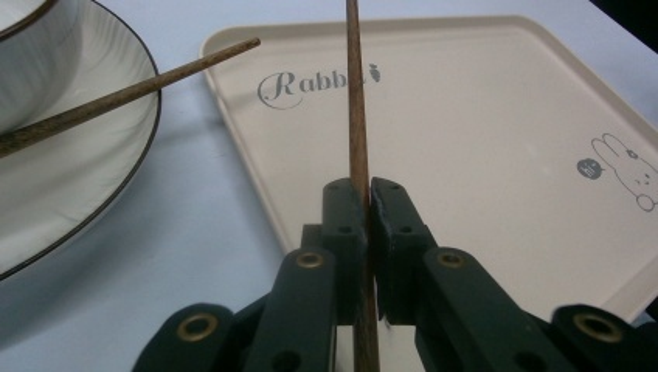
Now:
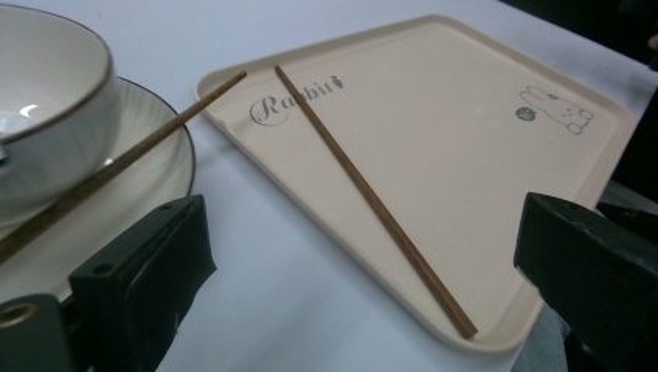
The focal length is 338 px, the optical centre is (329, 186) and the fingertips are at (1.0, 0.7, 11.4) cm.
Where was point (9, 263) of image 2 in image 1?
out of view
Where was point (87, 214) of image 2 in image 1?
[23, 165]
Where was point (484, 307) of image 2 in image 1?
out of view
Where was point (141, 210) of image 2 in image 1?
[84, 178]
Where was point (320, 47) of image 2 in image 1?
[369, 25]
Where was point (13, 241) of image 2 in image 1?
out of view
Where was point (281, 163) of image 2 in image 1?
[270, 158]
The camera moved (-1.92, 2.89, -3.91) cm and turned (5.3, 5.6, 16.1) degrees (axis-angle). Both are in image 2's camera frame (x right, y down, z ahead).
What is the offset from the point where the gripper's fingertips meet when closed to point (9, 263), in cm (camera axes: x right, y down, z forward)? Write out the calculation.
Match in image 1: out of view, so can't triangulate
Depth by eye ≈ 14.7 cm
Right of the camera ≈ -14.1 cm
Down from the camera ≈ 3.4 cm
Offset = (right, down, depth) - fingertips = (-14.1, 3.4, 14.7) - (1.0, 0.7, 11.4) = (-15.1, 2.7, 3.3) cm
Between the fingers? no
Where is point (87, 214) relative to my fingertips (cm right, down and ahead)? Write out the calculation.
Match in image 1: (23, 165)
Lens distortion: small
Without the rotation = (23, 165) rotated by (-5.3, -5.6, -16.1) degrees = (-35, 296)
Shift in x = -35 - 87 = -122 px
Pixels from centre = -35 - 329 = -364 px
Depth = (focal length · move right - pixels from centre · move ahead) / shift = (338 · (-1.92) - (-364) · (-3.91)) / (-122) = (-648.96 - 1423.24) / (-122) = -2072.2 / (-122) = 17.0 cm
Right of the camera = (x - centre x) · depth / focal length = (87 - 329) · 17.0 / 338 = -12.2 cm
Down from the camera = (y - centre y) · depth / focal length = (214 - 186) · 17.0 / 338 = 1.4 cm
Offset = (right, down, depth) - fingertips = (-12.2, 1.4, 17.0) - (1.0, 0.7, 11.4) = (-13.2, 0.7, 5.6) cm
Between the fingers? no
